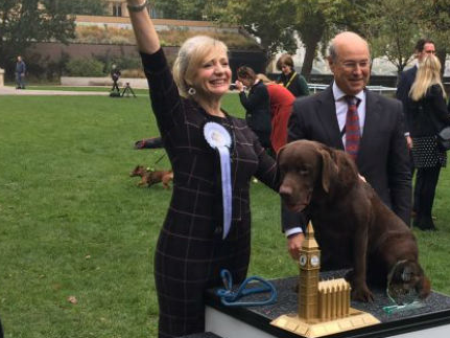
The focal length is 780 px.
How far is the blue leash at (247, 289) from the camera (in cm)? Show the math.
Endpoints: (218, 288), (276, 300)
Physical size ≈ 26.2 cm
Size in pixels = √((276 − 218)² + (300 − 288)²) = 59 px
Distance = focal length × physical size ÷ size in pixels = 780 × 26.2 ÷ 59 = 346.4 cm
